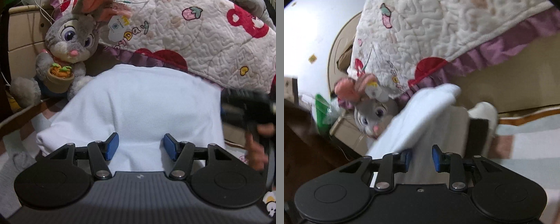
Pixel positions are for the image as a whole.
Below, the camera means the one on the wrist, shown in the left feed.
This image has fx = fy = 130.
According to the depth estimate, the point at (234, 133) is 45.9 cm from the camera.
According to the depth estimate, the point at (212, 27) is 32.3 cm from the camera.
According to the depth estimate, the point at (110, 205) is 4.0 cm from the camera.
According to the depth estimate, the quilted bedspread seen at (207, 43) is 35.1 cm from the camera.
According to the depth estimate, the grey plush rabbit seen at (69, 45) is 31.5 cm from the camera.
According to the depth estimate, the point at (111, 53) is 46.9 cm from the camera.
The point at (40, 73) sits 29.9 cm from the camera.
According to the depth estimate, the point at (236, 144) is 46.7 cm from the camera.
